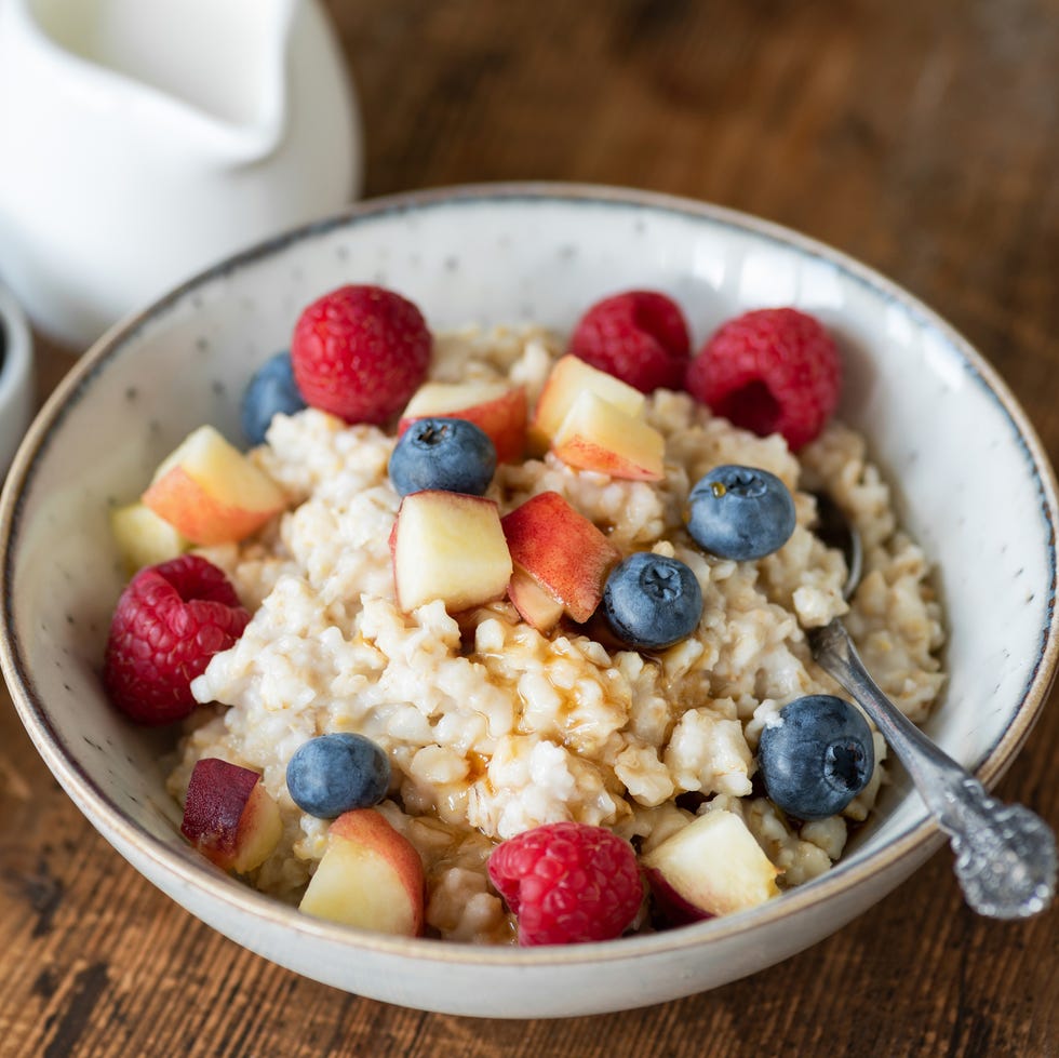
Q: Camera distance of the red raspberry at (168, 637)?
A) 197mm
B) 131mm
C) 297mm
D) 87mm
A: C)
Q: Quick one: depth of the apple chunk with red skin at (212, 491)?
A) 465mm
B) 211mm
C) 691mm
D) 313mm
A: D)
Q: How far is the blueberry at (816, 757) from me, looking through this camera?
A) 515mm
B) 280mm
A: B)
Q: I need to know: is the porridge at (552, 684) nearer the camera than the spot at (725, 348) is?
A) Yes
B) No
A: A)
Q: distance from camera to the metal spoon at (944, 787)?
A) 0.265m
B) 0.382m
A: A)
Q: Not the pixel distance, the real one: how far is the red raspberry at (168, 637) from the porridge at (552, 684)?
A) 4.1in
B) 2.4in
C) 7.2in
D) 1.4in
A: B)
